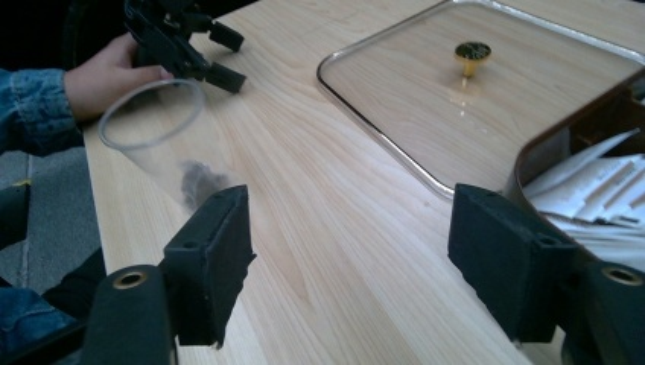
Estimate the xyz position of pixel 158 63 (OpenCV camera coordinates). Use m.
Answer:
(-0.178, -0.130, 0.360)

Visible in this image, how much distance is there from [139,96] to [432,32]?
33.0 centimetres

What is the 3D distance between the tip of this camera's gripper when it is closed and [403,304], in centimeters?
12.6

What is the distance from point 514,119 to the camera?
289 millimetres

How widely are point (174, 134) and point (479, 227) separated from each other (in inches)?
7.13

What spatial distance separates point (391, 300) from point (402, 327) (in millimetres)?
17

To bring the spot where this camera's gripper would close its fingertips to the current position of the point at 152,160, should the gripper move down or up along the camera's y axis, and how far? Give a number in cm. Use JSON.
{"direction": "up", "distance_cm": 2.0}

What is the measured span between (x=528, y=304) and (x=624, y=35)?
0.42m

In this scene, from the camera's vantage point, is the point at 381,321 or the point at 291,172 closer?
the point at 381,321

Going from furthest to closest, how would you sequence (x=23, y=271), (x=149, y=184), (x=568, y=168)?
(x=23, y=271) > (x=149, y=184) > (x=568, y=168)

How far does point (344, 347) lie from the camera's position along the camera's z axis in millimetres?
197

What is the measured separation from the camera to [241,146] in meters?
0.32

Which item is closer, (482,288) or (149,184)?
(482,288)

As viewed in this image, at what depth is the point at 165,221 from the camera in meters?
0.28

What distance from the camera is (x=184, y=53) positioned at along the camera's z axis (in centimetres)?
32.9

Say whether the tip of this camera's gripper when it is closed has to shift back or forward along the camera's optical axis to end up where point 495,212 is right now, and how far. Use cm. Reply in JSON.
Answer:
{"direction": "back", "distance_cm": 3.4}

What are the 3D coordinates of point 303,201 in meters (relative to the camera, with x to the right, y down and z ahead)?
(-0.015, 0.016, 0.269)

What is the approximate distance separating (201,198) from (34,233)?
1.31 meters

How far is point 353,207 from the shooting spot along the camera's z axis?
258 millimetres

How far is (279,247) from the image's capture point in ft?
0.81

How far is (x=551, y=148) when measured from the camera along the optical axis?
20.7 cm

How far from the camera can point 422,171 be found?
0.873 ft

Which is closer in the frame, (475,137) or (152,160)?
(152,160)

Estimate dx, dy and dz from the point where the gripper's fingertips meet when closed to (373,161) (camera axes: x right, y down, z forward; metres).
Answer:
(0.035, -0.024, 0.171)

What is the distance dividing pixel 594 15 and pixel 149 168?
47.6 cm

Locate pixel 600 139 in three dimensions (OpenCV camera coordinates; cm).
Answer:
(19.6, -3.0, 23.2)

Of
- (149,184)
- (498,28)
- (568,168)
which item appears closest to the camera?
(568,168)
